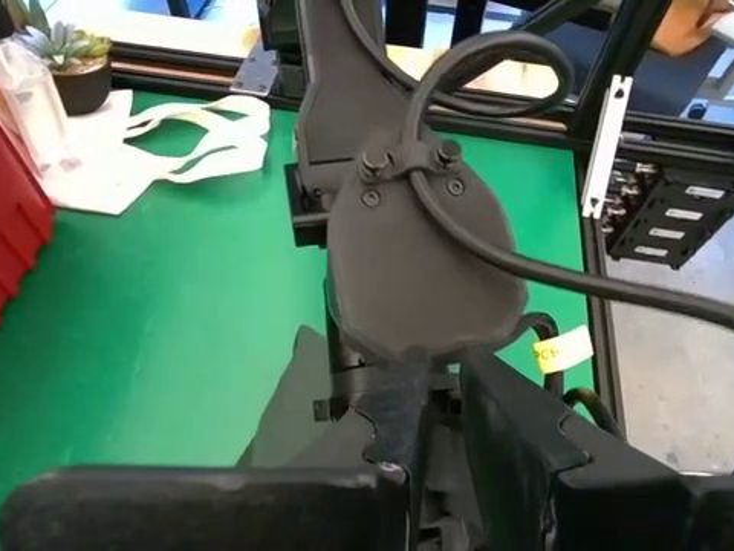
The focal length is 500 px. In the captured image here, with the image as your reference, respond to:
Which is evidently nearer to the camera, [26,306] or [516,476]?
[516,476]

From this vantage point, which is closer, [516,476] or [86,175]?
[516,476]

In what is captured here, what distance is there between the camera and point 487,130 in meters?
0.616

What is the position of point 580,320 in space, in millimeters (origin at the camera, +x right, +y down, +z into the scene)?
(210, 44, 478)

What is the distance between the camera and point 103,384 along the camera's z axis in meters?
0.430

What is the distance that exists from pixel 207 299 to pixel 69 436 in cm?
15.8

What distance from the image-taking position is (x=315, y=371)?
43.1cm

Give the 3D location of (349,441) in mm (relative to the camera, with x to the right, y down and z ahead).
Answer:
(-2, 21, 64)

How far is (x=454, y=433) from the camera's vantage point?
0.633 feet

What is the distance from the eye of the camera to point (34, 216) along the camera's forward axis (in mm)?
475

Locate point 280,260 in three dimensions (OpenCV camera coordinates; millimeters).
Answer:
(-87, -15, 506)

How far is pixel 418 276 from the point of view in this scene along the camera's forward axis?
15.0 centimetres

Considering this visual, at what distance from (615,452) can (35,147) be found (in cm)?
55.6

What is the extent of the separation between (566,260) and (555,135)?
184 mm

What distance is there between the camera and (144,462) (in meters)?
0.395

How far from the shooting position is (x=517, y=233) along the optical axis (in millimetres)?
538

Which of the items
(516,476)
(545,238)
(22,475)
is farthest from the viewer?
(545,238)

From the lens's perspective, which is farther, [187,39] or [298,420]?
[187,39]

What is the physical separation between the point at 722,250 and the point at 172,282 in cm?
173.7

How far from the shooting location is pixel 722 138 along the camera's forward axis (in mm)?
614

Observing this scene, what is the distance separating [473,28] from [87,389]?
129.4cm

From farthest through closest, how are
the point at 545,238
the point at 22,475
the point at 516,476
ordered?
1. the point at 545,238
2. the point at 22,475
3. the point at 516,476

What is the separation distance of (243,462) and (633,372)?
1254 millimetres
